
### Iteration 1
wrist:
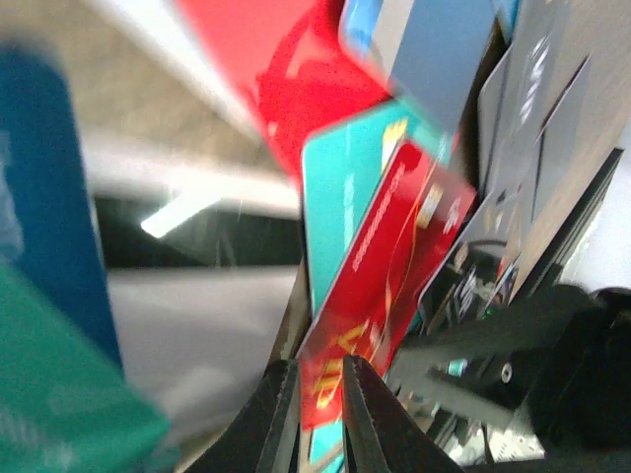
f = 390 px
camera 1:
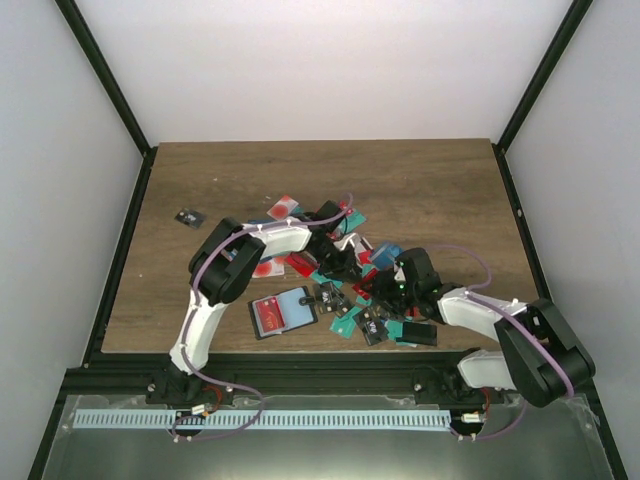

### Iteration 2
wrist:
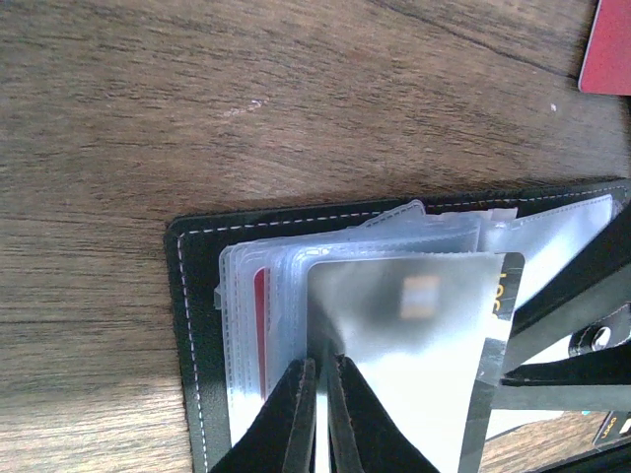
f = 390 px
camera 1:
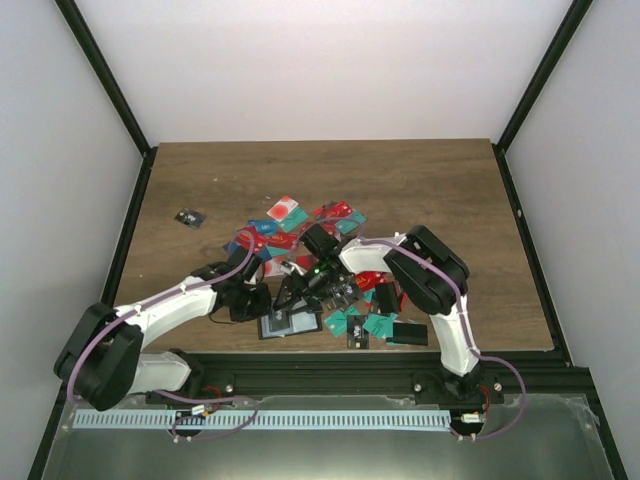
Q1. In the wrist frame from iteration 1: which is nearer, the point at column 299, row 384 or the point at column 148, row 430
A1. the point at column 148, row 430

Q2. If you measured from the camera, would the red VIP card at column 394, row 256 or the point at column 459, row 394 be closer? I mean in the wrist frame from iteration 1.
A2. the red VIP card at column 394, row 256

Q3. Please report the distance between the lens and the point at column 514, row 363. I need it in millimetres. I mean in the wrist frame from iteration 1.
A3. approx. 155 mm

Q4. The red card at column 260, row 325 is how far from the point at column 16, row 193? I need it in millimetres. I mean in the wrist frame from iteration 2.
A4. approx. 55 mm

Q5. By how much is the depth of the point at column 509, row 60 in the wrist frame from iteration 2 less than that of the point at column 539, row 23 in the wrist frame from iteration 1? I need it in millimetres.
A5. 24 mm

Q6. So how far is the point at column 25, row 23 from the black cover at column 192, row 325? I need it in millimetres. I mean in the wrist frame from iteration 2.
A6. approx. 65 mm

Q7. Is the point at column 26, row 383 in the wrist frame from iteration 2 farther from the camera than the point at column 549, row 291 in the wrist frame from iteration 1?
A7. no

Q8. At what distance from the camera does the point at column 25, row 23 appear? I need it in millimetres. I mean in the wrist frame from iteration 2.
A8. approx. 62 mm

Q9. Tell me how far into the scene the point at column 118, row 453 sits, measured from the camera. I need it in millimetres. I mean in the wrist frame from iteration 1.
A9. approx. 64 mm

